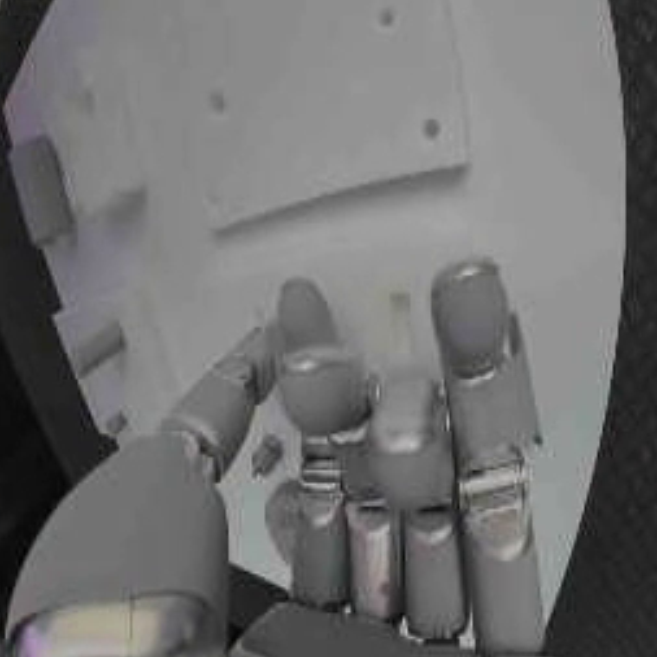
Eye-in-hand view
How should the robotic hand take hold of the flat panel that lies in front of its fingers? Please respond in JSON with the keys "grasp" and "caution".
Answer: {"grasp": "Pinch the panel by an exposed edge, with the thumb on one face and the fingers on the other.", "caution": "Approach slowly and avoid pressing the fingertips hard against the supporting surface."}
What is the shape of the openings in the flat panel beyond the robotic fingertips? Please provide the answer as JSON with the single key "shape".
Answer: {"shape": "round"}
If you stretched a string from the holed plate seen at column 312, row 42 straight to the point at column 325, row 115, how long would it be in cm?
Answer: 2.2
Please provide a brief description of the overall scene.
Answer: A grey robotic hand with jointed fingers reaches over a pale surface with a curved edge. A flat, light-coloured panel lies beyond the fingertips, and several smaller grey pieces are on the left side. The area surrounding the surface is dark.
